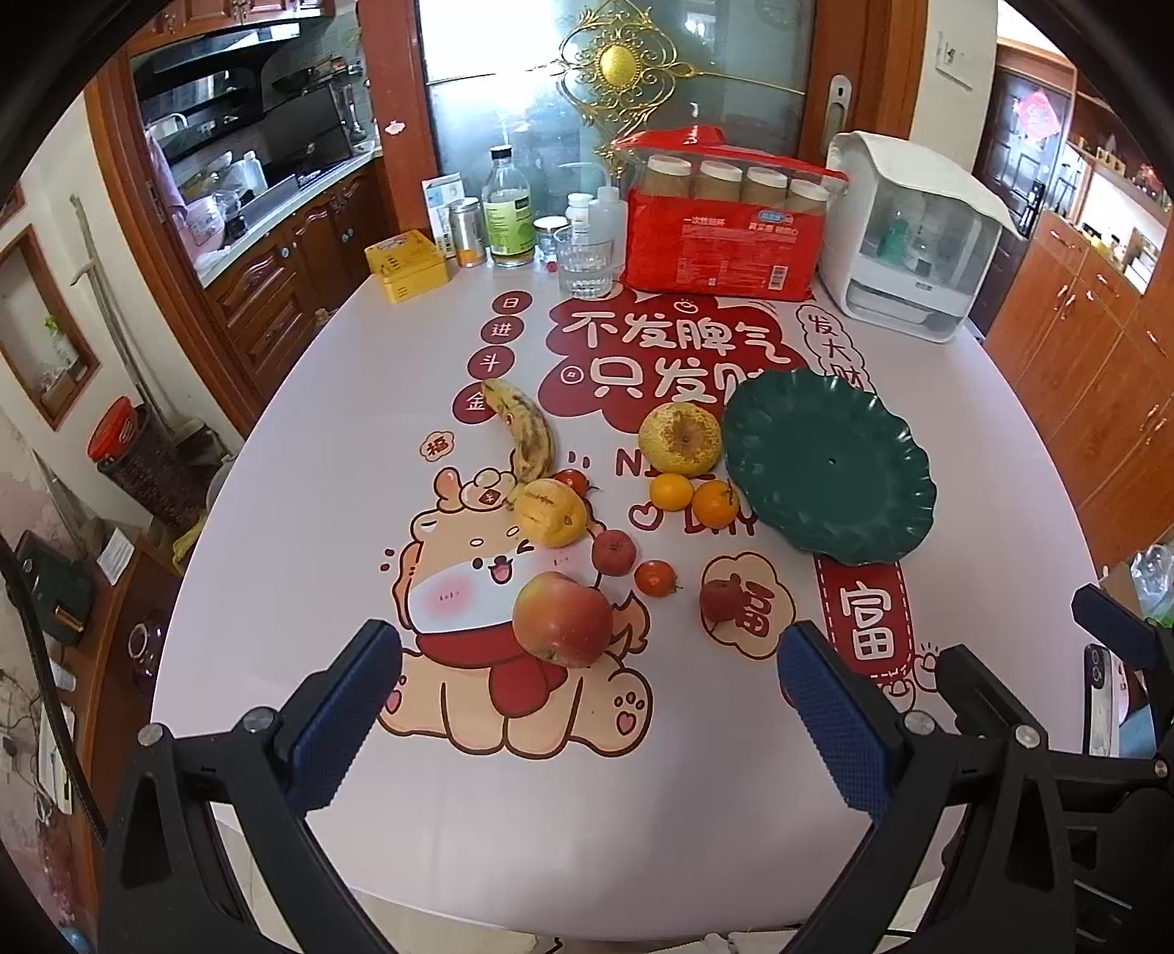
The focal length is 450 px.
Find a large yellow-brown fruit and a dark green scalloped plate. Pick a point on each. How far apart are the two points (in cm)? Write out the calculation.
Large yellow-brown fruit: at (679, 435), depth ~ 36.4 cm
Dark green scalloped plate: at (817, 455), depth ~ 40.4 cm
Gap across the image ~ 15.3 cm
Depth gap = 40.4 - 36.4 = 4.0 cm
Total distance = sqrt(gap across the image**2 + depth gap**2) = sqrt(15.3**2 + 4.0**2) = 15.8 cm
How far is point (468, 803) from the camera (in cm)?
25.1
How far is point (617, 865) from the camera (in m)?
0.226
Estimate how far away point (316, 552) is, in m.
0.362
